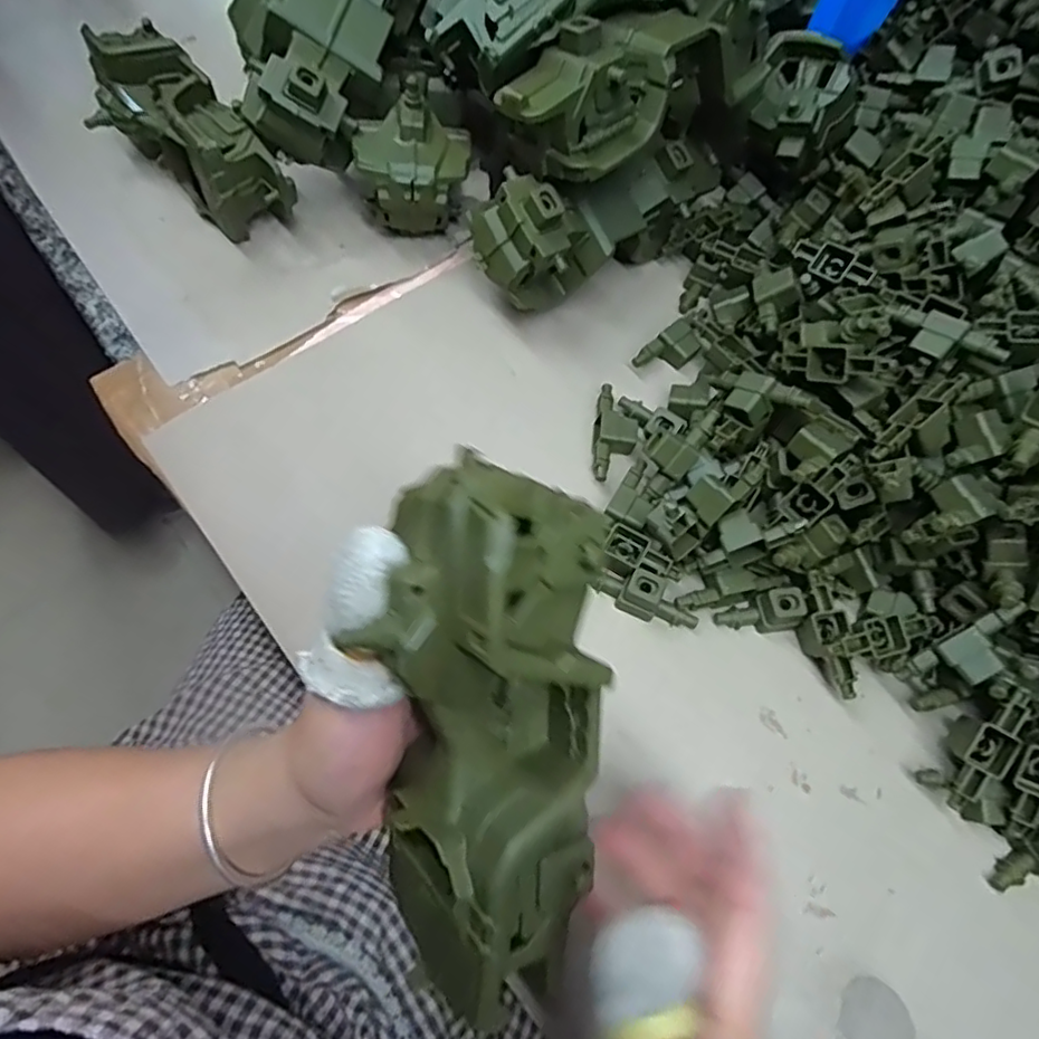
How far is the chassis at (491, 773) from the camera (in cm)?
20.8
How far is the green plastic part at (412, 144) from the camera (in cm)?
45.9
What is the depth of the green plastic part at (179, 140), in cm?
47.4
